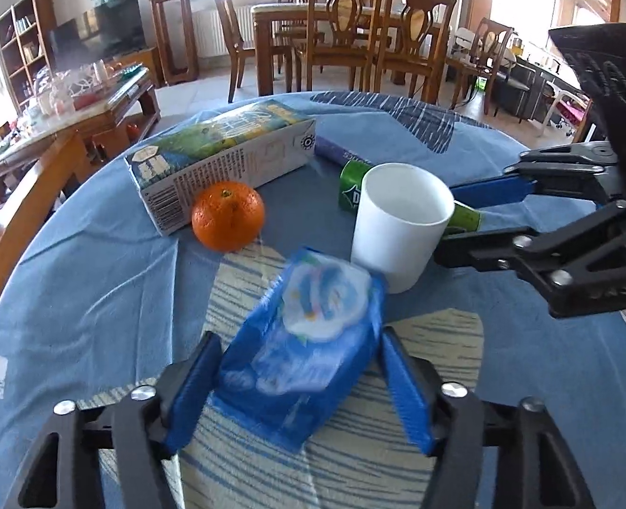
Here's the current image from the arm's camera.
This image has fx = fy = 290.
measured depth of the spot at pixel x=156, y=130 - 176.2 cm
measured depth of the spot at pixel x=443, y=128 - 25.1 cm
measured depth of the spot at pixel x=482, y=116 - 222.2 cm
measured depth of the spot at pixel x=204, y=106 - 198.8 cm
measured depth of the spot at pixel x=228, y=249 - 14.7 cm
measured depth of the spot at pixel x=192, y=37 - 223.5 cm
